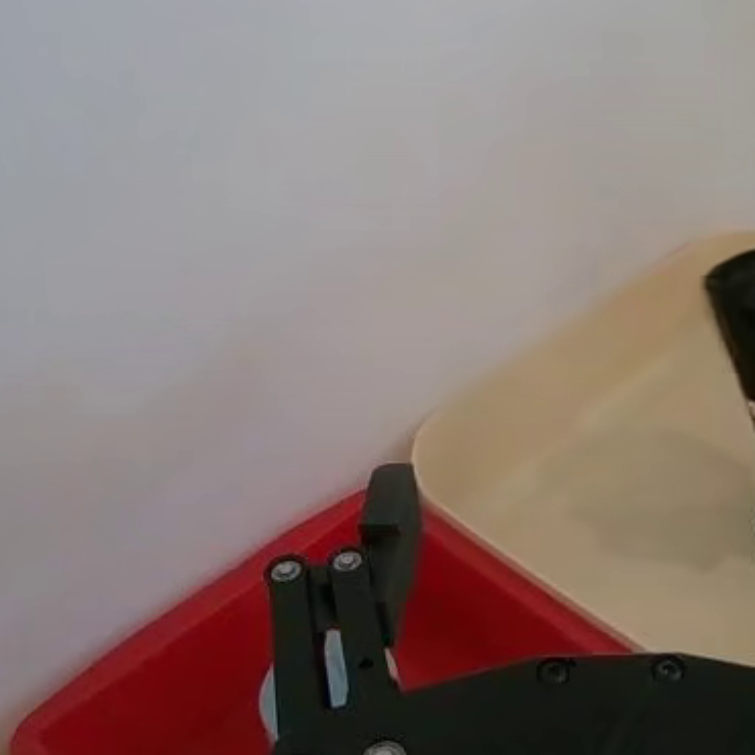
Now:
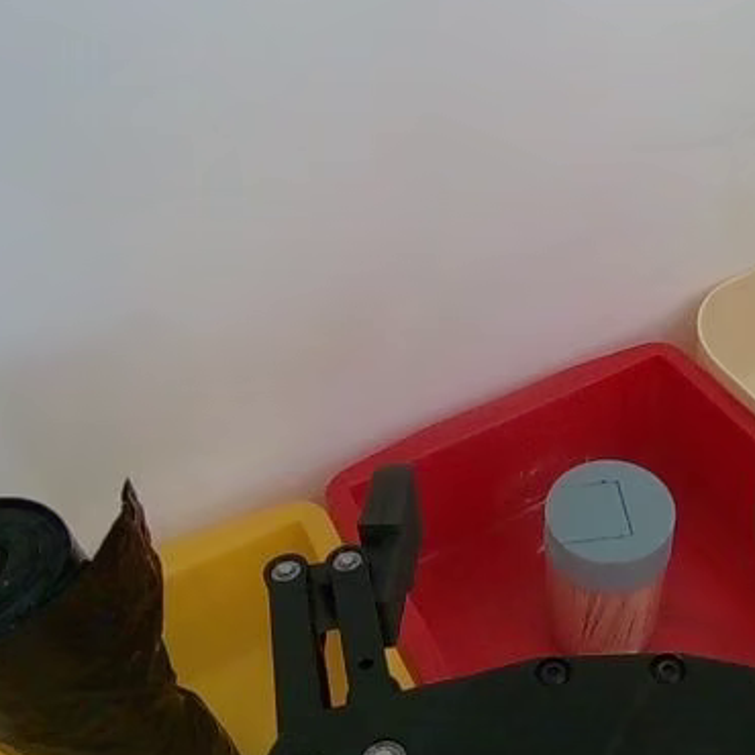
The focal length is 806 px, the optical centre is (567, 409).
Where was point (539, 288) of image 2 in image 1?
[226, 468]
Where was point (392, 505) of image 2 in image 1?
on the gripper
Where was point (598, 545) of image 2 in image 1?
hidden
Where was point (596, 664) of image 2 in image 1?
on the gripper
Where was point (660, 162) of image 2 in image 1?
[329, 320]
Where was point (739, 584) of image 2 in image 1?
hidden
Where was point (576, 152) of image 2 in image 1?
[231, 332]
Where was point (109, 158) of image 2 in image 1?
out of view
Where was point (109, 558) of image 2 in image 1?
out of view
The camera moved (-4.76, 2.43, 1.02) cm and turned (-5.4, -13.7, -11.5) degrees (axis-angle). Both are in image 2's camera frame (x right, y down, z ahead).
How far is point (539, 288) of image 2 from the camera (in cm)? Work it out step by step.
Same point in image 1: (226, 468)
Lens distortion: small
With the camera's turn undone = (226, 468) rotated by (5.4, 13.7, 11.5) degrees = (438, 345)
Disparity in x = 438 - 539 = -101 px
Pixels from centre = 438 - 567 = -129 px
Depth = (focal length * move right - pixels from centre * move ahead) / disparity = (806 * (-4.76) - (-129) * 1.02) / (-101) = (-3836.56 - (-131.58)) / (-101) = -3704.98 / (-101) = 36.7 cm
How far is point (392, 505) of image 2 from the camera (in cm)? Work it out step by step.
Same point in image 1: it moves with the camera, so can't triangulate
Estimated depth: about 16.3 cm
